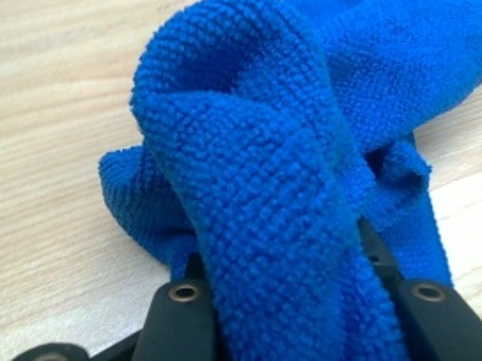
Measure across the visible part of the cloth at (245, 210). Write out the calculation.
Physical size ≈ 9.5 cm
Edge pixels: (110, 210), (431, 210)
Apparent size = 431 − 110 = 321 px
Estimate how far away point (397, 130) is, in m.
0.107
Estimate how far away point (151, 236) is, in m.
0.112
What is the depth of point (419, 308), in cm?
6.8
